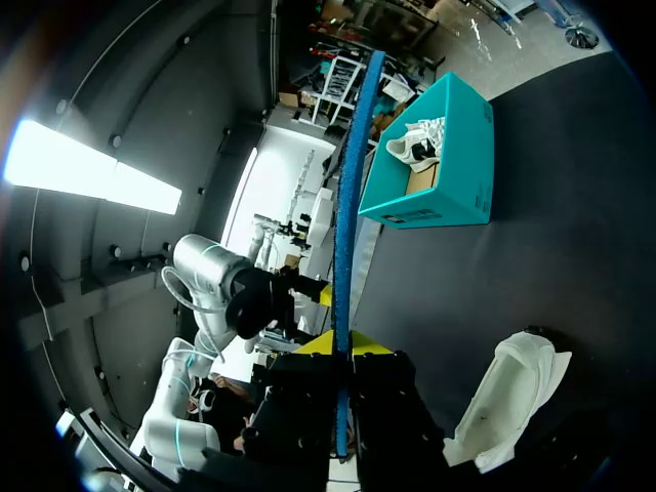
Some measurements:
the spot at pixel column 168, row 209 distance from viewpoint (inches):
66.5
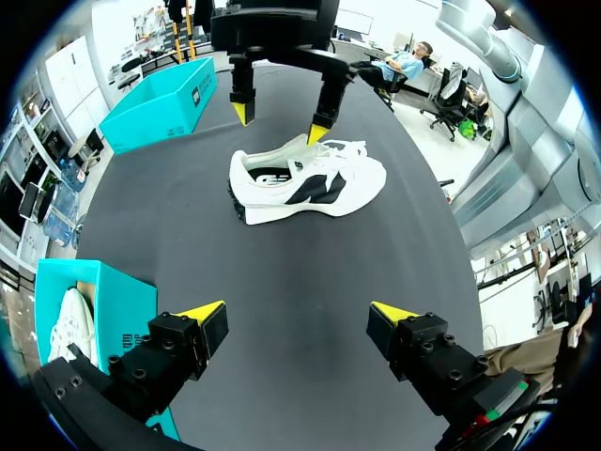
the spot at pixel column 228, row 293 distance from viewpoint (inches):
11.0
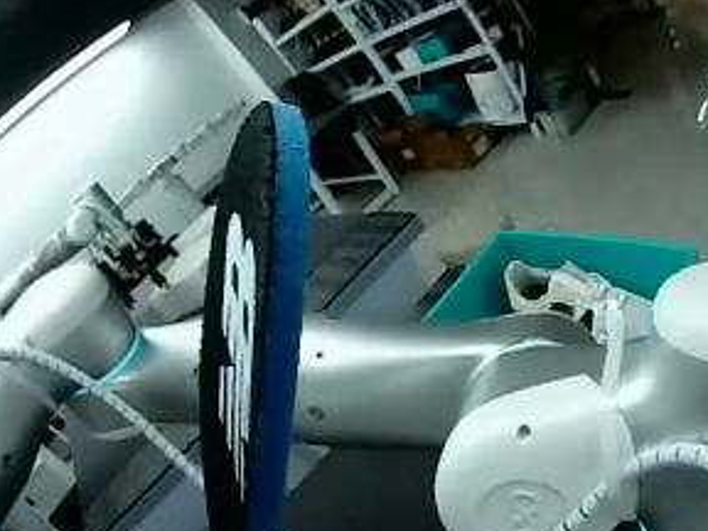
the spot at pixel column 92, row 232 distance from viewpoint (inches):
55.9
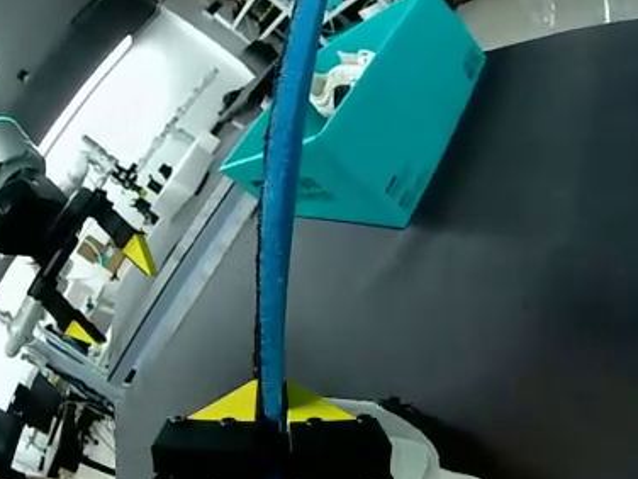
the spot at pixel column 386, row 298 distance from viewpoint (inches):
13.2
